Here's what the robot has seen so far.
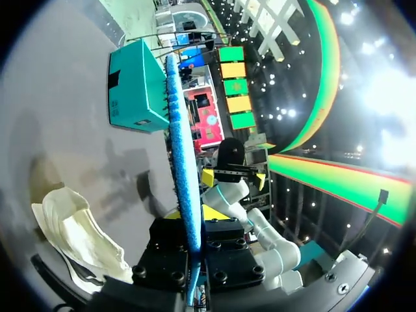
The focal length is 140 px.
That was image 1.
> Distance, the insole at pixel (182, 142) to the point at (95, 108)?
1.2ft
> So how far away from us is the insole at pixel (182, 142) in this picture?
0.2ft
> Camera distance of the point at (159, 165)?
2.5ft
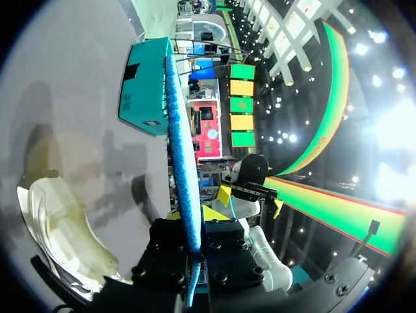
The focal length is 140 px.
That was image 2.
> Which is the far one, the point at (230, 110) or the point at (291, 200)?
the point at (230, 110)
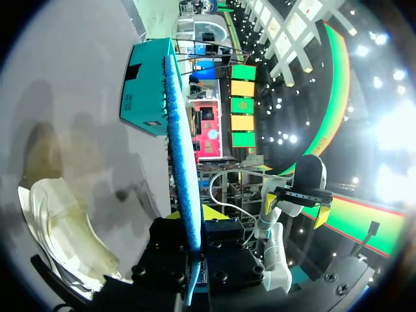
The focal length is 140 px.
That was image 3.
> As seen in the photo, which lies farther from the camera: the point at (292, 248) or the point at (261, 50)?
the point at (261, 50)
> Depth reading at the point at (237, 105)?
21.7ft
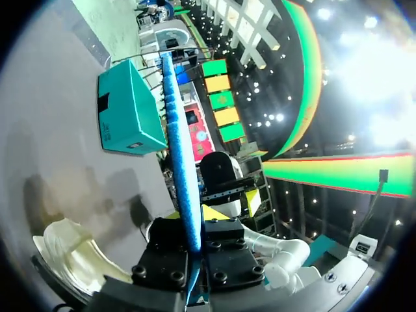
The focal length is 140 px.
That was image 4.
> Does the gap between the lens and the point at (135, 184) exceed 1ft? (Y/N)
Y
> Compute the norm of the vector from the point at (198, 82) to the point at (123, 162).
23.7ft
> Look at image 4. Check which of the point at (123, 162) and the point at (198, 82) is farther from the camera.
the point at (198, 82)
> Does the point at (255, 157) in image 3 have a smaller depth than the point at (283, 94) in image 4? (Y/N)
N
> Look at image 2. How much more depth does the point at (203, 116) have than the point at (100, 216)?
20.8ft
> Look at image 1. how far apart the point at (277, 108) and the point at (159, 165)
19.7ft
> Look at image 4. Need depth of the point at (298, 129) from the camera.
13.2ft
